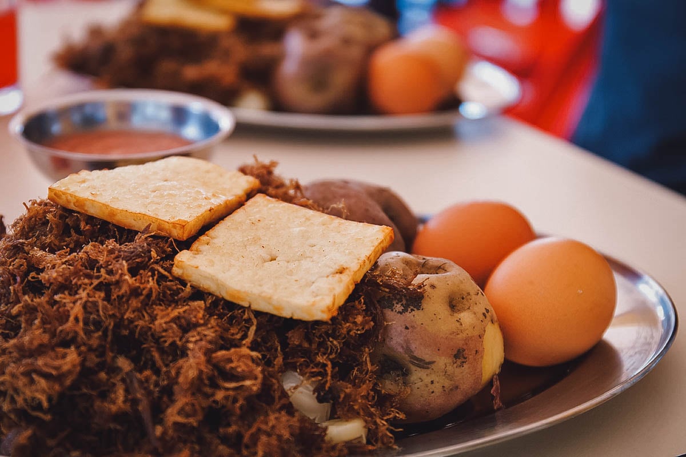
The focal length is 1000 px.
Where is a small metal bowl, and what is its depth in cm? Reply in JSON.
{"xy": [120, 117], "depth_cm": 49.9}
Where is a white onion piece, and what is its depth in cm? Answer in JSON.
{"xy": [304, 397], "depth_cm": 31.3}
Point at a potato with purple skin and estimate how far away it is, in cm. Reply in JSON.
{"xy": [434, 336], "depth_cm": 32.4}
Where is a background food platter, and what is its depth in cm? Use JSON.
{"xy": [471, 91], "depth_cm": 67.2}
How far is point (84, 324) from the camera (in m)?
0.30
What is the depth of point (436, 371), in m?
0.32
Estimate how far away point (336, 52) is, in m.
0.59
